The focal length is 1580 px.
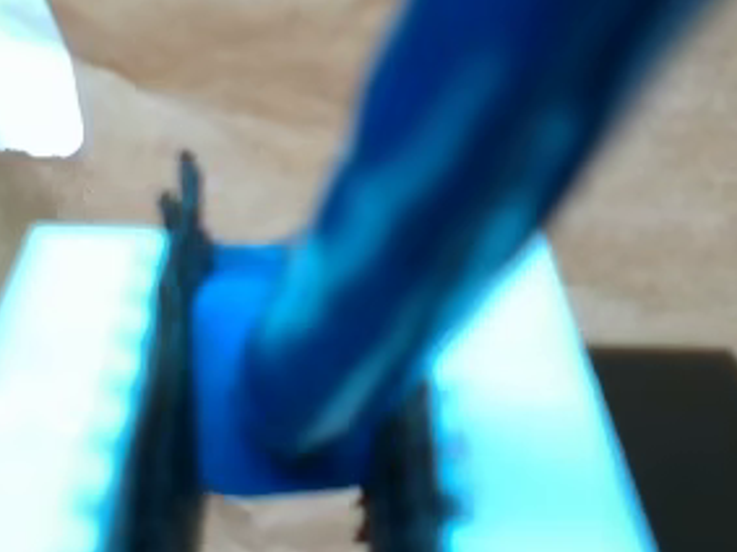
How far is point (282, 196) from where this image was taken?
0.36 m

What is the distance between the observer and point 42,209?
1.223 ft

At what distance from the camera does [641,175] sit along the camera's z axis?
1.110 feet

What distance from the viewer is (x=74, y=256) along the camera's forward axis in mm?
105

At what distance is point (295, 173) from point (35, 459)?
0.27m

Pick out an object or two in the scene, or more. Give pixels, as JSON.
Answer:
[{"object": "blue cable", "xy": [569, 1]}]

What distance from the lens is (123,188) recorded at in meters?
0.36

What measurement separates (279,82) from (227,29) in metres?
0.02

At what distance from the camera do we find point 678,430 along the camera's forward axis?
0.09m

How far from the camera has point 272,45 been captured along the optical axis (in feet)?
1.08

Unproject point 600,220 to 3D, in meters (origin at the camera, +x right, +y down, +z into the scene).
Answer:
(0.051, -0.012, 0.349)

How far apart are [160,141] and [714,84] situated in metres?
0.12

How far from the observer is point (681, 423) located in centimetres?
8.9

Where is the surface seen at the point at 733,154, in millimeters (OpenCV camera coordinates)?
(75, -25, 330)
